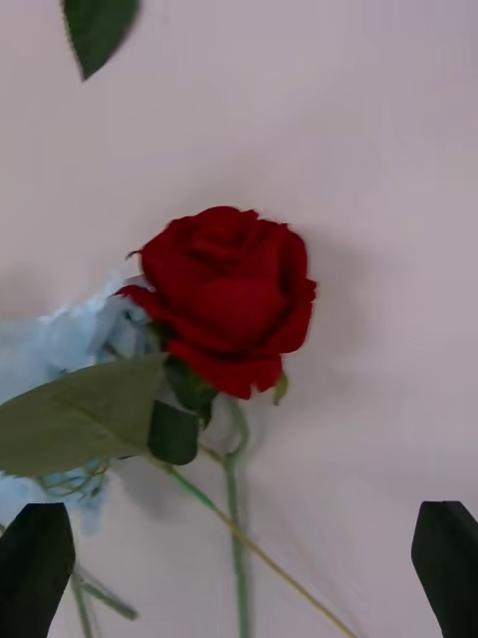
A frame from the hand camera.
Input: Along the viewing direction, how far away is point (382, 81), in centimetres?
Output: It's about 17.2 centimetres away.
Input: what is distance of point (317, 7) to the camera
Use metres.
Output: Its depth is about 0.177 metres.
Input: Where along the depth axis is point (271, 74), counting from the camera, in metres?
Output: It's roughly 0.191 metres from the lens.
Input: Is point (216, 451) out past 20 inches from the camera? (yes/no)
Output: no
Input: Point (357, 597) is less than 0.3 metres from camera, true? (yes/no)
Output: yes
